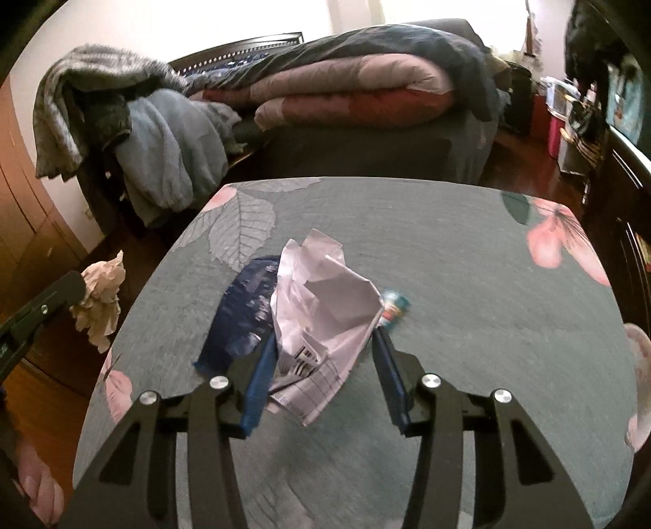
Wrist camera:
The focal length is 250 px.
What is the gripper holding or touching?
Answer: Apparently the crumpled paper or the dark blue item
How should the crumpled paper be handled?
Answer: Pinch it gently and lift it slowly so that it doesn't tear.
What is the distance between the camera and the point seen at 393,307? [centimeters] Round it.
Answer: 18
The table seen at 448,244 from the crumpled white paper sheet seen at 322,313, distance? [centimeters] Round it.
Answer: 17
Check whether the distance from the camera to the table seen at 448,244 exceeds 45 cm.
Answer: no
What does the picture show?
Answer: A black gripper reaches over a table with a grey floral cloth, where crumpled paper and a dark blue item lie, with a bed and piled clothes behind.
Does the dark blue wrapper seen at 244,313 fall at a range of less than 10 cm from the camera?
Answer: no
